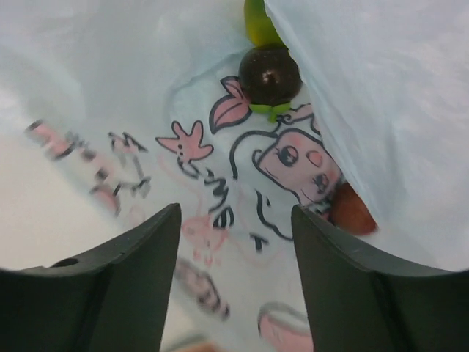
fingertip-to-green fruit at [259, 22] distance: 25.1 cm
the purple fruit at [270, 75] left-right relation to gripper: right
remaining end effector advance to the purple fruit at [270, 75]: 19.4 cm
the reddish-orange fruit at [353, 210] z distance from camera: 31.4 cm
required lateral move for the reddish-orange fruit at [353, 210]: right
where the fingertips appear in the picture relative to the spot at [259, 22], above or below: below
